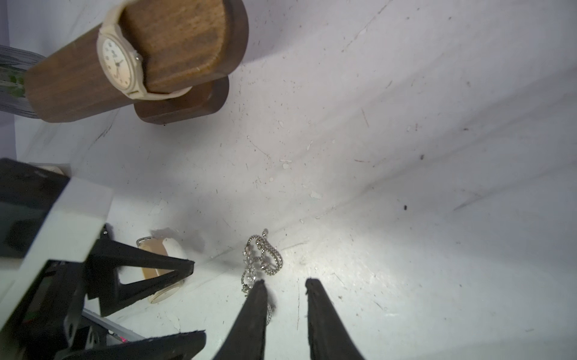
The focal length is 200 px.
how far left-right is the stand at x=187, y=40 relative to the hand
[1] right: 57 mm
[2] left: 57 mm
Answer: [2] left: 57 mm
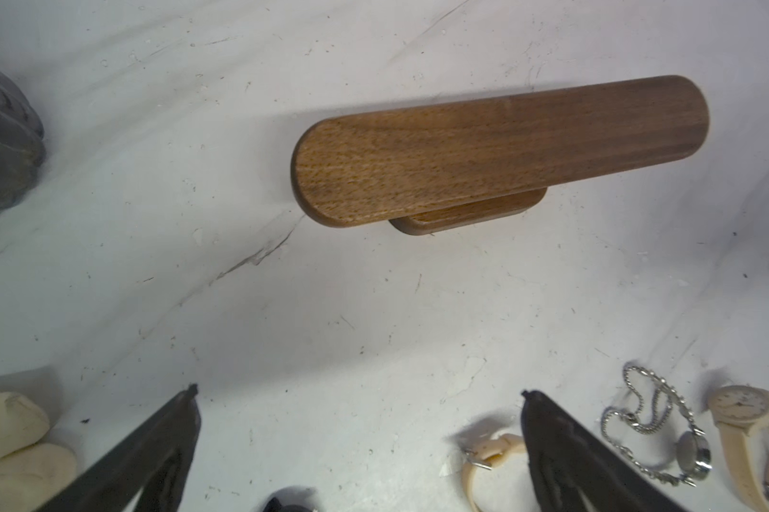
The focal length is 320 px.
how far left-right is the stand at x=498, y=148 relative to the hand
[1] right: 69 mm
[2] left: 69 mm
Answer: [1] right: 69 mm
